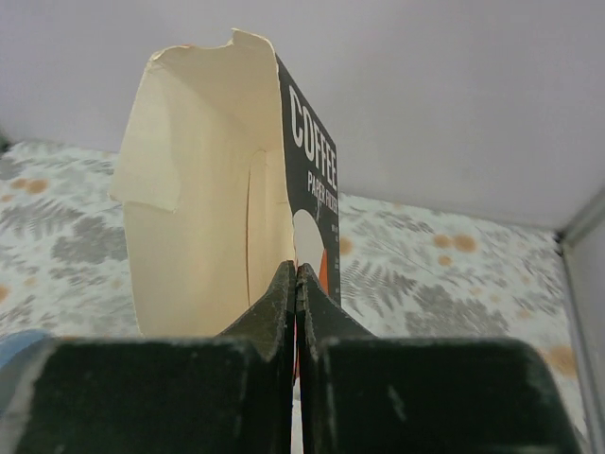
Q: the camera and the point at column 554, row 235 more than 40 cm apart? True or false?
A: True
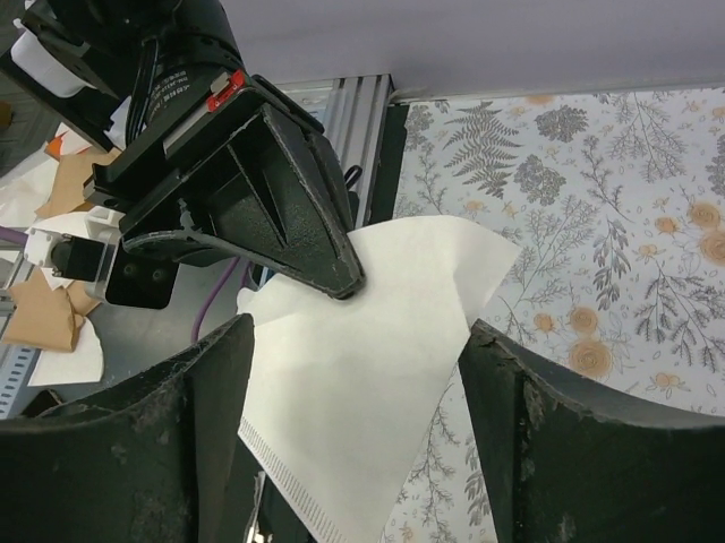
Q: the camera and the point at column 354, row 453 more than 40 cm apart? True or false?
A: False
